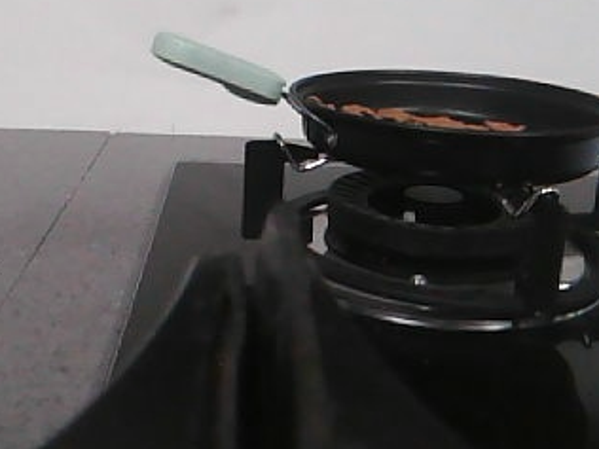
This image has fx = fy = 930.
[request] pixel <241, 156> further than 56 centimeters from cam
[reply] Yes.
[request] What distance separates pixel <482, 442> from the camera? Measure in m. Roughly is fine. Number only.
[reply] 0.34
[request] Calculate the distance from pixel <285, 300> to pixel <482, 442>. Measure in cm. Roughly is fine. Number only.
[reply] 24
